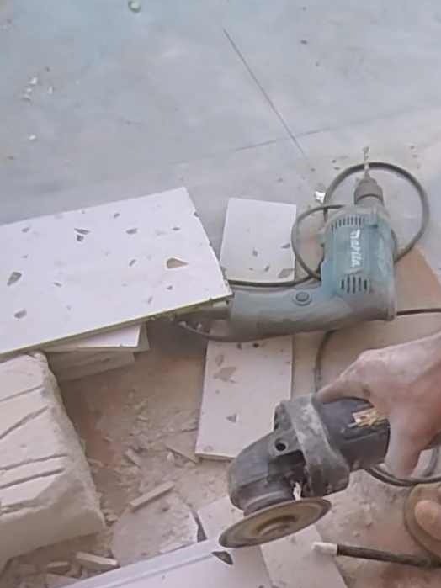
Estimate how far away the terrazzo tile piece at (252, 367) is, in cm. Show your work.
Edge pixels: (261, 200), (231, 459)
Physical size: about 32.8 cm
Size in the image = sqrt((261 - 231)^2 + (459 - 200)^2) = 261 px
Focal length: about 530 px
Depth = focal length * physical size / size in the image = 530 * 32.8 / 261 = 66.6 cm
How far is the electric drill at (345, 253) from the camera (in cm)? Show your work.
Edge pixels: (232, 327), (382, 192)
Physical size: about 26.4 cm
Size in the image = sqrt((382 - 232)^2 + (327 - 192)^2) = 202 px
Depth = focal length * physical size / size in the image = 530 * 26.4 / 202 = 69.3 cm
